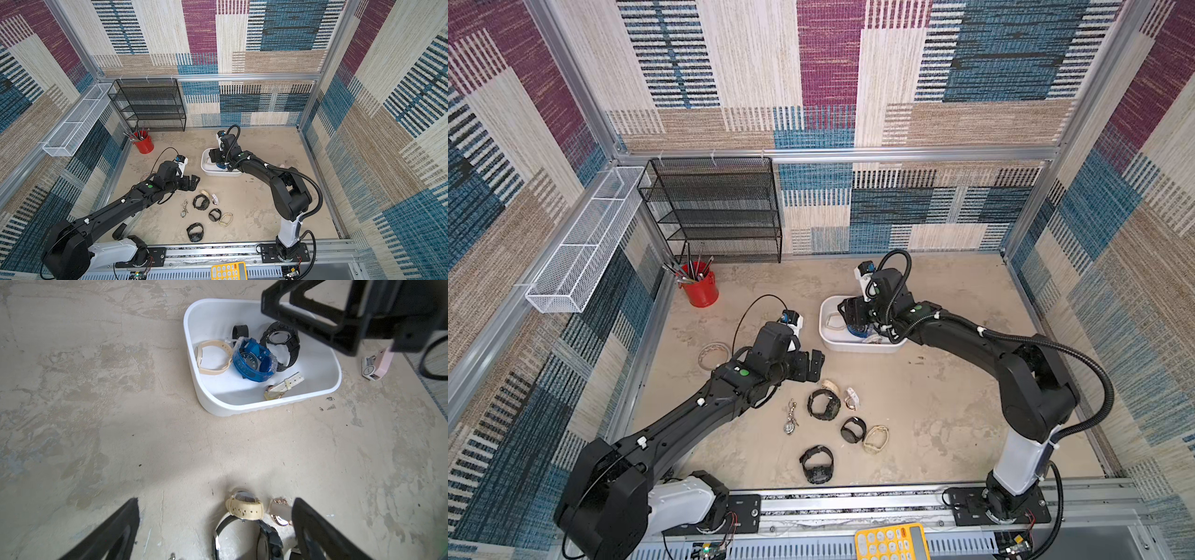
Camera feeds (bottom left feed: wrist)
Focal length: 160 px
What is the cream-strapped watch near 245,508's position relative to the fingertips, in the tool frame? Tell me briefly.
3.1 cm right, 7.1 cm down and 4.6 cm forward, gripper frame.
